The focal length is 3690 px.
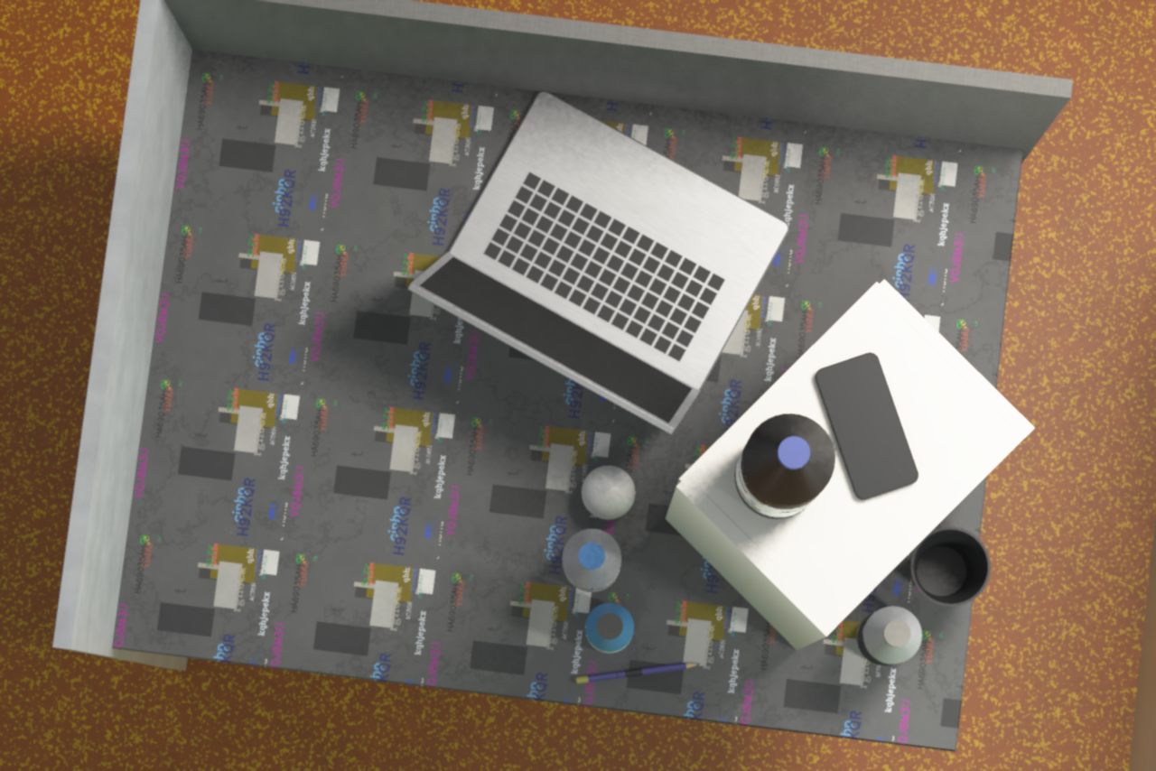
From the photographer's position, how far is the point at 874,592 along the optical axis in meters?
4.298

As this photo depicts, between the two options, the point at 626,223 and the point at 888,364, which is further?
the point at 626,223

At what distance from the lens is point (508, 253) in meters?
4.325

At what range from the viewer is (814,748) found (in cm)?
507.8

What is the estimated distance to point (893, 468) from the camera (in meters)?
3.760

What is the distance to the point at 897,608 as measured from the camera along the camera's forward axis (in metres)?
4.159

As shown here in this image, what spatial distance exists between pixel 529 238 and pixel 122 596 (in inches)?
24.94

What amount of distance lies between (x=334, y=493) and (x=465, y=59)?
0.533 meters

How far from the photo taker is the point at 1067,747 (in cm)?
507.7

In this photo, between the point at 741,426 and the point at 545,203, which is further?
the point at 545,203

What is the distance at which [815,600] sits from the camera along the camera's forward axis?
3.755 metres

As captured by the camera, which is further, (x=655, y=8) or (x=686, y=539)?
(x=655, y=8)

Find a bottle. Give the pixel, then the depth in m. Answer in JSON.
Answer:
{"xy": [591, 560], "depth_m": 4.126}

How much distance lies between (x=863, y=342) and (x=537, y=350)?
1.589ft

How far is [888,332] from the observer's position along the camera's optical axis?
12.408ft

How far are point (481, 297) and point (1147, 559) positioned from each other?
130.8 centimetres

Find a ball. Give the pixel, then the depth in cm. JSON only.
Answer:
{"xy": [608, 492], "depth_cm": 424.7}

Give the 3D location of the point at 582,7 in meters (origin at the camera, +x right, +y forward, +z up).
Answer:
(0.007, 5.180, 0.531)

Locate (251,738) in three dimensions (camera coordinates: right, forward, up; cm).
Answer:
(-45.0, 508.2, -48.8)
